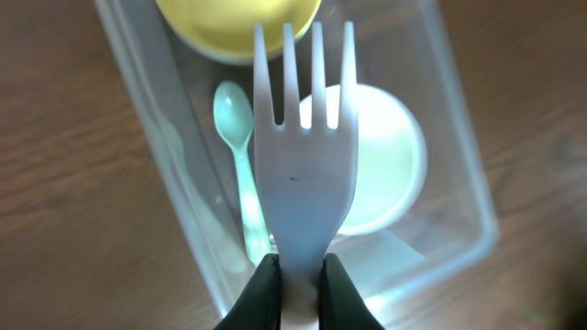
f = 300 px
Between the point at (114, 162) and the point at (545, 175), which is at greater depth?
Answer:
the point at (545, 175)
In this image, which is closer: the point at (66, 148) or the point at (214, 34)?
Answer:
the point at (214, 34)
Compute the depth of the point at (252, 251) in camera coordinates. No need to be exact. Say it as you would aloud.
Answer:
twenty-seven centimetres
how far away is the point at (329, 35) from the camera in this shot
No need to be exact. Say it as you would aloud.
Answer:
twenty-eight centimetres
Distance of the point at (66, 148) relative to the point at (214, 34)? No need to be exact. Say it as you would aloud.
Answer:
sixteen centimetres
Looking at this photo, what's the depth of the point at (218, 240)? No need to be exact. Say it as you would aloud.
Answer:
twenty-seven centimetres
